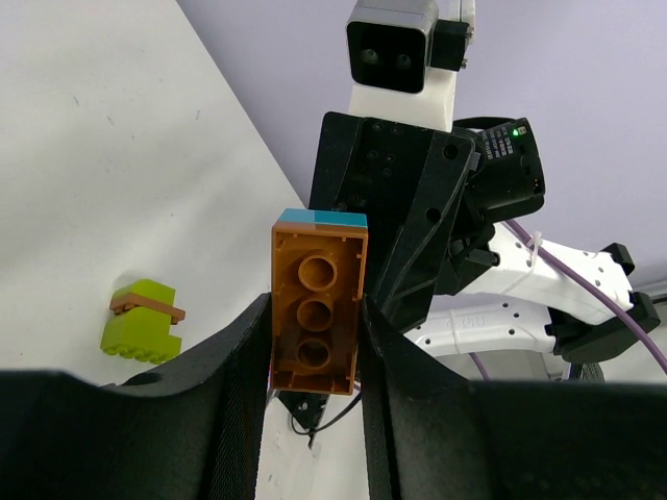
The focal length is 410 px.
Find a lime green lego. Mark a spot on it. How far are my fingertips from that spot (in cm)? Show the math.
Where the fingertips would meet: pixel (315, 301), depth ≈ 14.9 cm
Lime green lego: pixel (136, 333), depth ≈ 36.7 cm
Forward = object depth − fingertip depth = 36.7 − 14.9 = 21.8 cm
Right of the fingertips ≈ -17.2 cm
Down from the fingertips ≈ 5.6 cm
Distance = √(forward² + right² + down²) = √(21.8² + (-17.2)² + 5.6²) = 28.3 cm
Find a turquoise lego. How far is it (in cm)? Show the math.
Pixel: (299, 216)
Opposite edges: (282, 215), (366, 220)
Span in pixels = √((366 − 282)² + (220 − 215)²) = 84 px
Actual span ≈ 3.0 cm
Depth = focal length × actual span ÷ span in pixels = 410 × 3.0 ÷ 84 = 14.6 cm
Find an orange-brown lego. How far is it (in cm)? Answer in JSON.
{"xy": [318, 265], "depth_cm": 13.6}
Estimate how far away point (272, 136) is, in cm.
73.5
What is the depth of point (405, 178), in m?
0.213
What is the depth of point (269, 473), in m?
0.483
